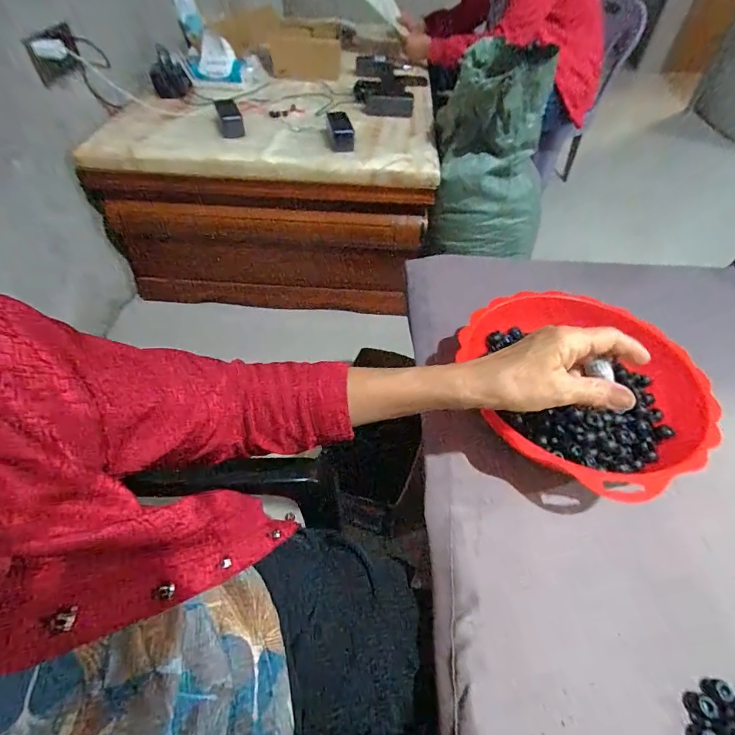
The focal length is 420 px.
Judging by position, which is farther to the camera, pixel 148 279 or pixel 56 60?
pixel 148 279

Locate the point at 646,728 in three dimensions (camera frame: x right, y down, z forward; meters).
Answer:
(0.199, 0.257, 0.301)

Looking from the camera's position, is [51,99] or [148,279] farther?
[148,279]

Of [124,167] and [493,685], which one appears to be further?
[124,167]

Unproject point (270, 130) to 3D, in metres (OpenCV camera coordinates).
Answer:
(-0.272, -0.661, 1.169)

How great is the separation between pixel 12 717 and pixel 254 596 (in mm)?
200

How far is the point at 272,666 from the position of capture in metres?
0.32

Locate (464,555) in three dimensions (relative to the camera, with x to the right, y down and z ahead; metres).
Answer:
(0.085, 0.166, 0.371)

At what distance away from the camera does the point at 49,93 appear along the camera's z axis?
3.405 ft

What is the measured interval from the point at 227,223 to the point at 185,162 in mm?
189

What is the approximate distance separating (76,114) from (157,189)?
0.872ft

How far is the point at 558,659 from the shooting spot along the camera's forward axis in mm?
328

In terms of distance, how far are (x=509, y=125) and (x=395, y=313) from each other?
0.63m

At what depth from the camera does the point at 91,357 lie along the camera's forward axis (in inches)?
9.84

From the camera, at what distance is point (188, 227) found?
1.23 metres

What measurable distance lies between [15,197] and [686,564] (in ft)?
4.75

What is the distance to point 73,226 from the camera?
1122 mm

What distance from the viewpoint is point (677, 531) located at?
0.40 meters

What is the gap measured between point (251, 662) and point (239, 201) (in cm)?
109.0

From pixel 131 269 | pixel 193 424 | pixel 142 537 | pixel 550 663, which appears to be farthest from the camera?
pixel 131 269

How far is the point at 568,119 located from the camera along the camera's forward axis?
1734mm

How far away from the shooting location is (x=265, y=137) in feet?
3.75

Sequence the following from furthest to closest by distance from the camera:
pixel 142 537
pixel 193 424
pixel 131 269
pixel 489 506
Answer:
pixel 131 269
pixel 489 506
pixel 193 424
pixel 142 537
